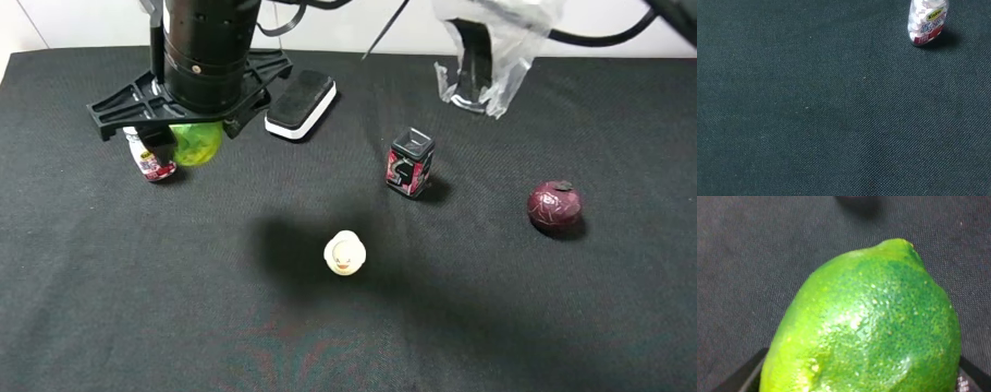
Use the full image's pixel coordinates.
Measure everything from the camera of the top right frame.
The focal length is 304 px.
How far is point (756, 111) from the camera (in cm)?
35.5
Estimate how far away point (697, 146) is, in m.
0.340
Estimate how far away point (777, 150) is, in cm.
32.9
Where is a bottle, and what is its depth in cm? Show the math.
Pixel: (927, 10)
Endpoints: (910, 4), (947, 10)
Span in the image = √((947 - 910)² + (10 - 4)²) = 37 px
Physical span ≈ 3.9 cm
Distance from the camera = focal length · physical span / span in the image = 304 · 3.9 / 37 = 32.0 cm
